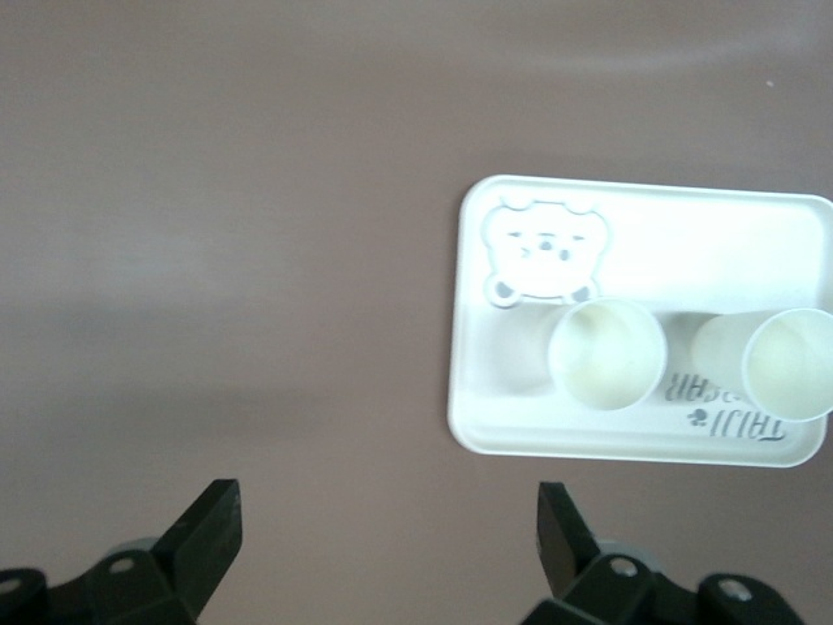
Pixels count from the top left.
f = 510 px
In a list sorted by decreasing x-coordinate, would an object exactly at the image centre come after or before the cup? after
If the cup were moved across to the opposite side of the gripper, which way would it go in the image, right or left? left
To lose sight of the tray seen at <695, 254> as quickly as possible by panning, which way should the camera go, right or left? left
